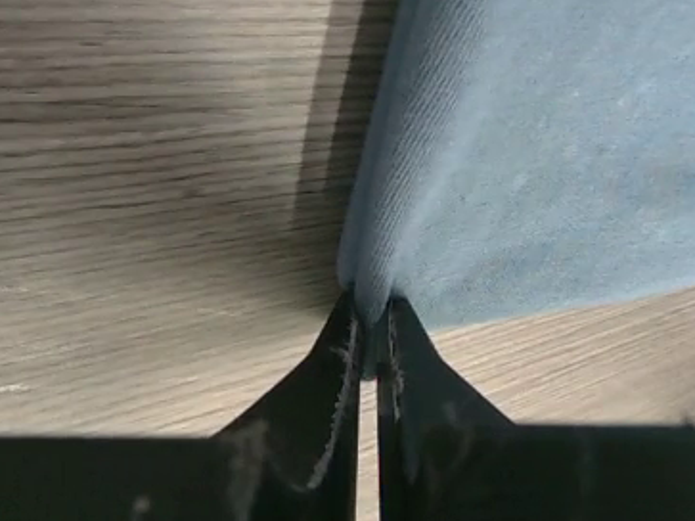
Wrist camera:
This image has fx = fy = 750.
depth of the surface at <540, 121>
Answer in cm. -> Around 13.1 centimetres.
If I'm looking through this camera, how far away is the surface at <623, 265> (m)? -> Looks like 0.189 metres.
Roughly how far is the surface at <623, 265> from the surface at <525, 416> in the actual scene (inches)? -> Straight line: 2.9 inches.
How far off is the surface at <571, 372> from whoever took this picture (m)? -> 0.237 metres.
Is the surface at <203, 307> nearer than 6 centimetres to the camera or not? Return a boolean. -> False
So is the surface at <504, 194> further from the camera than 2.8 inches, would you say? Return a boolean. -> True
